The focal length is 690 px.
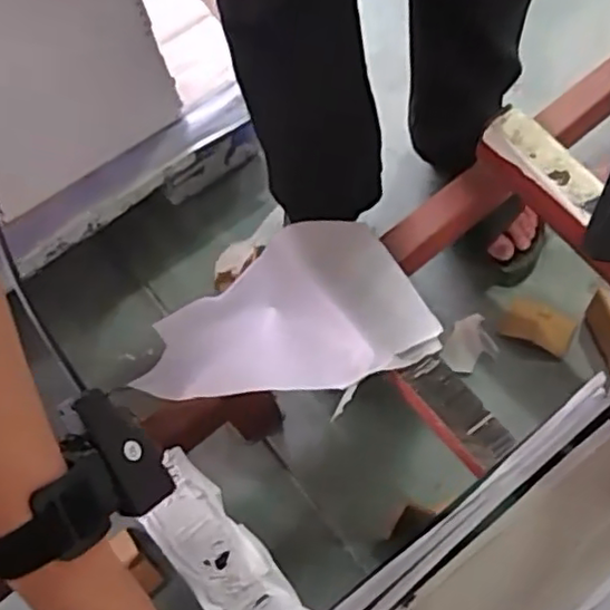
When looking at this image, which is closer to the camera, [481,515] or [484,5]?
[481,515]

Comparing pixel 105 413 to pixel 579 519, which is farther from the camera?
pixel 579 519

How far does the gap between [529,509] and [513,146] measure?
18.08 inches

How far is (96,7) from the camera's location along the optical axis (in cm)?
75.7

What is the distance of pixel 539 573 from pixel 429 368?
27.8 cm

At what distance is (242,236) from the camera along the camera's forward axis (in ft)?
3.36

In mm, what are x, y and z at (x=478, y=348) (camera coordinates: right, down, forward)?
(230, 61, 899)

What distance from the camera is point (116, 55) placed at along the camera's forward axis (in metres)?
0.81

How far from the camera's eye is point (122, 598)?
13.40 inches

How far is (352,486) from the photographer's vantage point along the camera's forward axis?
849 millimetres

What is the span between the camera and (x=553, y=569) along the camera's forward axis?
0.41 metres

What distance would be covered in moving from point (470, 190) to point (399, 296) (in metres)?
0.20

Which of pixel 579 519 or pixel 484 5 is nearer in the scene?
pixel 579 519

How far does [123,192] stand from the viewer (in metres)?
0.93

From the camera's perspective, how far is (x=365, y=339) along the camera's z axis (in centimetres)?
69.0

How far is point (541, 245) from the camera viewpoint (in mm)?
954

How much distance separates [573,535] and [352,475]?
17.77 inches

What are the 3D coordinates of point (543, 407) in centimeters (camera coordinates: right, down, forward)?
(30.9, 13.4, 86.5)

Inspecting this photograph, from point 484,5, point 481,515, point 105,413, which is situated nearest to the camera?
point 105,413

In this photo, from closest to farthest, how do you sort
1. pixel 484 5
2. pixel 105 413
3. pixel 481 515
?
pixel 105 413 → pixel 481 515 → pixel 484 5

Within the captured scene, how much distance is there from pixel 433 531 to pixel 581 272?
60.5cm

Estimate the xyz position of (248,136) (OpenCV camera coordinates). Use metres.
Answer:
(-0.077, -0.232, 1.055)

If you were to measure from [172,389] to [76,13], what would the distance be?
0.38 meters
